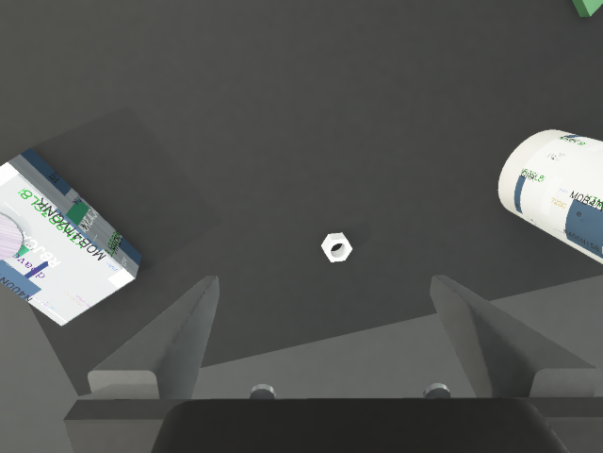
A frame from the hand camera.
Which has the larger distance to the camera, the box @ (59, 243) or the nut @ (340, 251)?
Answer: The nut
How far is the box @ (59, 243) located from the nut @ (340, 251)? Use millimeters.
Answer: 155 millimeters
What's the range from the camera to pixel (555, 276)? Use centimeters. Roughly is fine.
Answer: 31 centimeters
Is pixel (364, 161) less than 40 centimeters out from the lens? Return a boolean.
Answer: True
